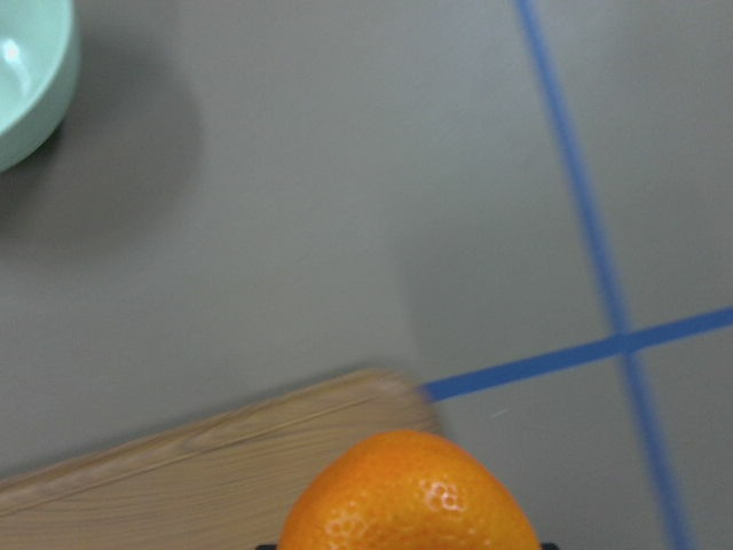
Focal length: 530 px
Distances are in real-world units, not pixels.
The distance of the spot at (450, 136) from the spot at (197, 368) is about 0.18 m.
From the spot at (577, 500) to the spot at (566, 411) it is 0.04 m.
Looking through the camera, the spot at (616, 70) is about 0.33 m away.
